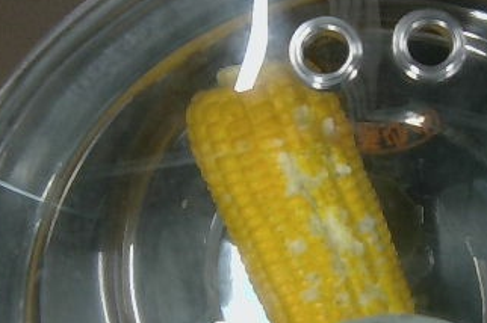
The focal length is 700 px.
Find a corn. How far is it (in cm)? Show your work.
Position in the image: (277, 159)
Endpoints: (225, 224), (366, 173)
Span in pixels = sqrt((366 - 225)**2 + (224 - 173)**2) = 150 px
Physical span ~ 4.9 cm
Depth = focal length * physical span / span in pixels = 700 * 4.9 / 150 = 22.9 cm
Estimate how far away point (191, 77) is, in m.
0.20
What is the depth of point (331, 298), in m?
0.22
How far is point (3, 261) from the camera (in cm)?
18.9
